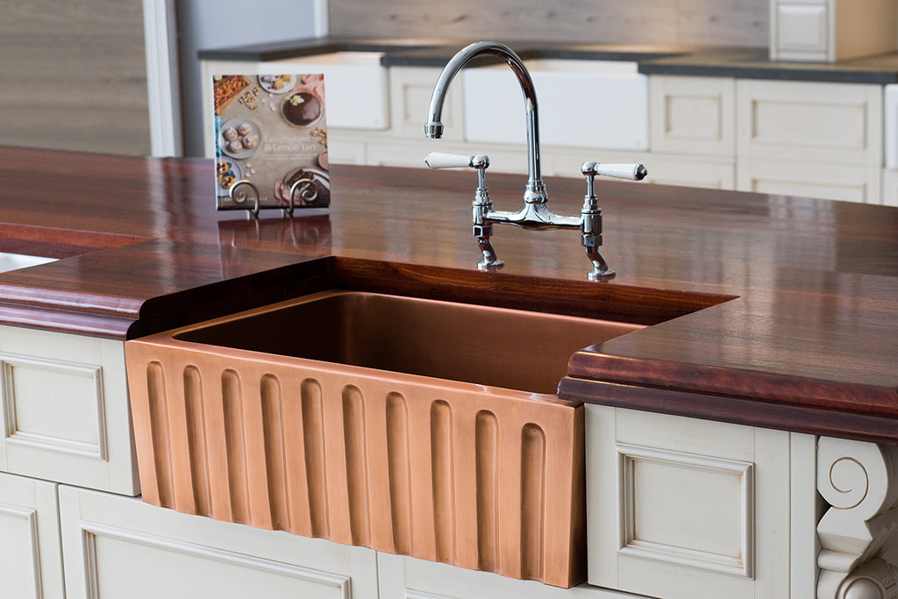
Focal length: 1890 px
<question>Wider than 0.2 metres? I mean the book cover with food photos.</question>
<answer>Yes</answer>
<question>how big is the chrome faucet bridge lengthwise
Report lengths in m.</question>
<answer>Roughly 0.41 metres.</answer>
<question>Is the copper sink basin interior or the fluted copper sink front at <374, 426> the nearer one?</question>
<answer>That's the fluted copper sink front.</answer>
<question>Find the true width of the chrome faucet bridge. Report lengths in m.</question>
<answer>0.27 metres, roughly.</answer>
